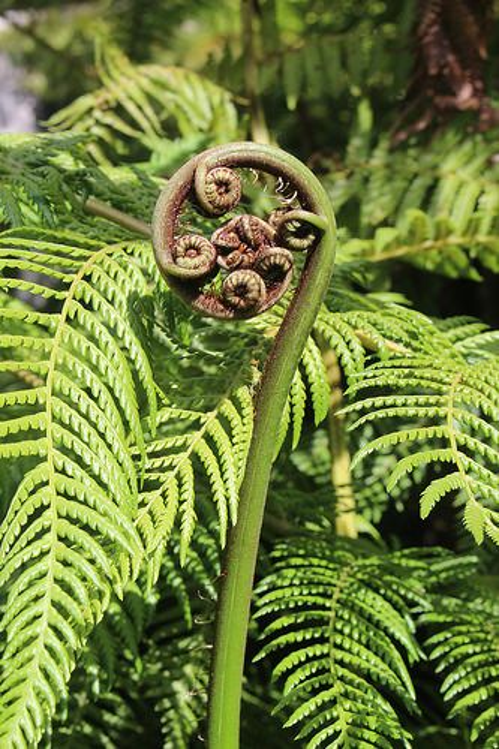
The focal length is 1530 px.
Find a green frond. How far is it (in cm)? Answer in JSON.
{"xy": [146, 108], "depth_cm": 114.1}
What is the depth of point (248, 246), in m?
0.66
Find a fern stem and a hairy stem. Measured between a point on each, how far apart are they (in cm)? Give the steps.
Fern stem: pixel (339, 451), depth ≈ 95.8 cm
Hairy stem: pixel (262, 450), depth ≈ 65.1 cm
Gap in the image plane ≈ 5.3 cm
Depth gap = 95.8 - 65.1 = 30.7 cm
Distance = √(gap in the image plane² + depth gap²) = √(5.3² + 30.7²) = 31.2 cm
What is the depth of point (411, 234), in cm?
104.1
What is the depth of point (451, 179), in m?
1.10
